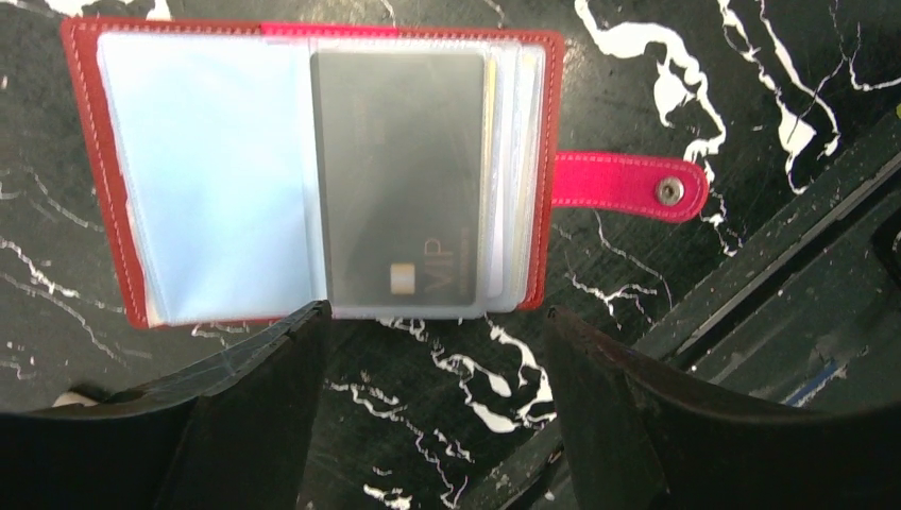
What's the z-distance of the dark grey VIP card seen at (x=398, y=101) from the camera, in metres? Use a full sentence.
Looking through the camera, the dark grey VIP card seen at (x=398, y=101) is about 0.144 metres away.
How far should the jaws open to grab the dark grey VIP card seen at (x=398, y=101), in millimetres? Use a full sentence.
The dark grey VIP card seen at (x=398, y=101) has a width of 53 millimetres.
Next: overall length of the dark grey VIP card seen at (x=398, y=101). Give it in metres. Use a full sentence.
The real-world length of the dark grey VIP card seen at (x=398, y=101) comes to approximately 0.084 metres.
